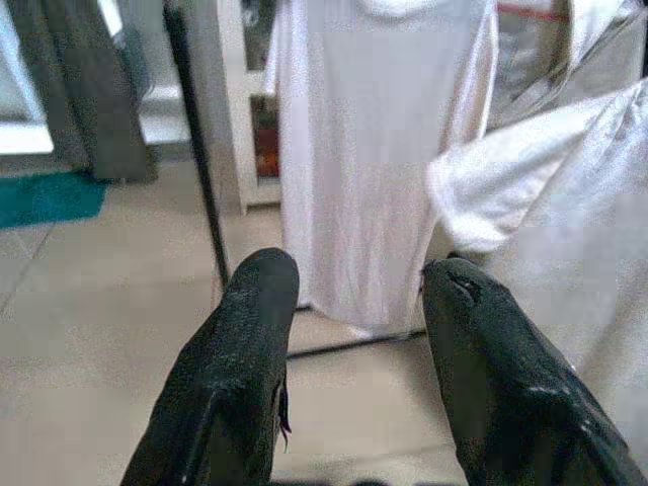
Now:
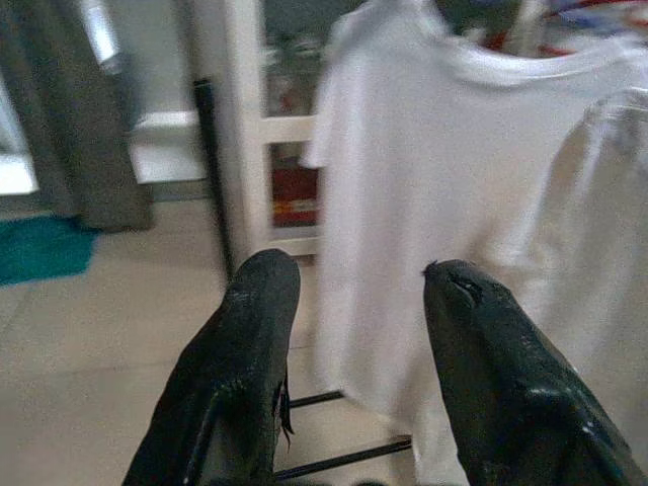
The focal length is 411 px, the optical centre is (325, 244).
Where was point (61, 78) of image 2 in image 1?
[74, 44]
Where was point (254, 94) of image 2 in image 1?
[237, 53]
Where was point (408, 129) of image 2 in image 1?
[339, 55]
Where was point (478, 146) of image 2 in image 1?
[387, 64]
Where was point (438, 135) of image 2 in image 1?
[360, 58]
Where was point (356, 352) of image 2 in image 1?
[321, 264]
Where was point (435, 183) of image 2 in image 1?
[362, 99]
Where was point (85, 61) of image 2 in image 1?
[95, 29]
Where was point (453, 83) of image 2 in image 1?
[364, 15]
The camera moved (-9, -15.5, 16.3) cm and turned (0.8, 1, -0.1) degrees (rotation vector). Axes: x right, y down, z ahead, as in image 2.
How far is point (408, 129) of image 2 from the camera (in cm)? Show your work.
In image 1: (339, 55)
Lens distortion: small
With the camera's turn undone = (339, 55) rotated by (-0.8, -1, 0.1) degrees = (332, 62)
Parallax in x = 332 - 408 = -76 px
Pixels from centre = 332 - 325 = 7 px
Depth = (focal length × move right - pixels from centre × move ahead) / parallax = (411 × (-9) - 7 × 16.3) / (-76) = (-3699 - 114.1) / (-76) = -3813.1 / (-76) = 50.2 cm
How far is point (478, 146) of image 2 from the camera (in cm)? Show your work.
In image 1: (387, 64)
Lens distortion: small
With the camera's turn undone = (387, 64) rotated by (-0.8, -1, 0.1) degrees = (380, 71)
Parallax in x = 380 - 478 = -98 px
Pixels from centre = 380 - 325 = 55 px
Depth = (focal length × move right - pixels from centre × move ahead) / parallax = (411 × (-9) - 55 × 16.3) / (-98) = (-3699 - 896.5) / (-98) = -4595.5 / (-98) = 46.9 cm
